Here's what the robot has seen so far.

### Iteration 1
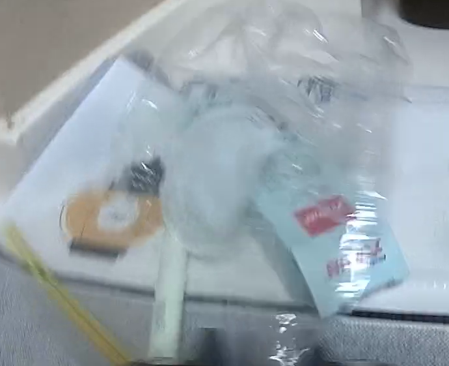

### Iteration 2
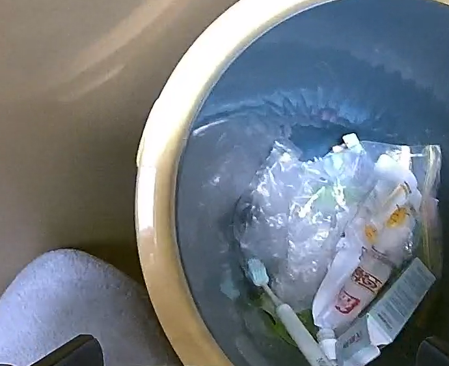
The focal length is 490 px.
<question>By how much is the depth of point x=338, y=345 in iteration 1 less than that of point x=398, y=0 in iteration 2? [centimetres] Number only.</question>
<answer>10.6</answer>
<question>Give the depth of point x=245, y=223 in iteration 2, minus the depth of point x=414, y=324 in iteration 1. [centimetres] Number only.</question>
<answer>29.5</answer>
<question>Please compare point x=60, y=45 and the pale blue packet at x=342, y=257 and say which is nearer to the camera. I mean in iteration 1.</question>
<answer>pale blue packet at x=342, y=257</answer>
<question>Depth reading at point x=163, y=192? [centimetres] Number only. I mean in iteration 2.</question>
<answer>23.3</answer>
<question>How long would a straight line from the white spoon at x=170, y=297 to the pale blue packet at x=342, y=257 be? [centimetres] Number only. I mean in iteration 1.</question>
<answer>7.5</answer>
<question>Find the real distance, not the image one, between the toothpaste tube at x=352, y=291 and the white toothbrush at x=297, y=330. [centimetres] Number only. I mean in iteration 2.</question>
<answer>6.4</answer>
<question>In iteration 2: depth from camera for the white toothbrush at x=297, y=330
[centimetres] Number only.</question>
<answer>38.4</answer>
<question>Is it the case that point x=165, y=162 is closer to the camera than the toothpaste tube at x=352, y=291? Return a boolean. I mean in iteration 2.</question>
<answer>true</answer>
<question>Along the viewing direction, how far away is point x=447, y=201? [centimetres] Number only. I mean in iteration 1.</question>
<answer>20.5</answer>
